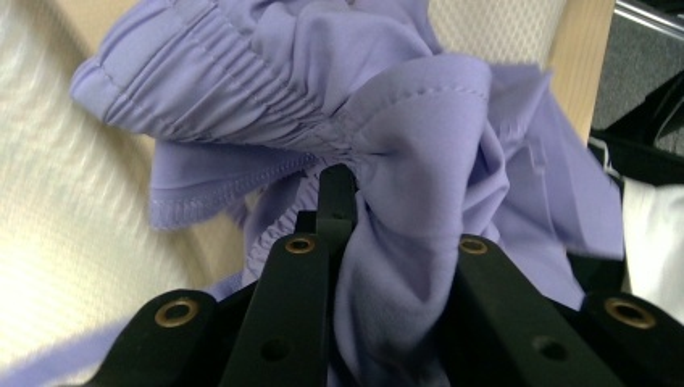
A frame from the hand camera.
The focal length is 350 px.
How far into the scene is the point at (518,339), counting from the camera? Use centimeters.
About 5.0 centimeters
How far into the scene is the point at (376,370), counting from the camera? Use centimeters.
About 7.1 centimeters
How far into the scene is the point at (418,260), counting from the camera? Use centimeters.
About 7.0 centimeters
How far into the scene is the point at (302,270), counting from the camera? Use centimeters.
About 6.5 centimeters
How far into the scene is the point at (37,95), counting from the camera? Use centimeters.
About 16.3 centimeters
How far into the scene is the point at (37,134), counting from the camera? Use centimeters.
About 16.1 centimeters
